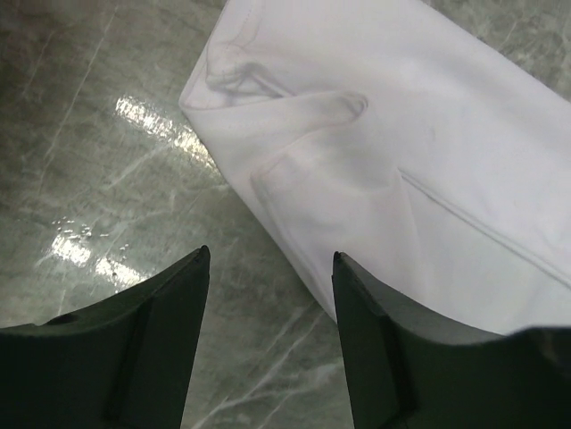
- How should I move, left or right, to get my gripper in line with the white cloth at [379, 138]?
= right
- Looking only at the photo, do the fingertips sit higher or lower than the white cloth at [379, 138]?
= lower
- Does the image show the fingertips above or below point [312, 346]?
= above
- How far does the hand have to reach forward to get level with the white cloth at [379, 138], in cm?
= 9.5
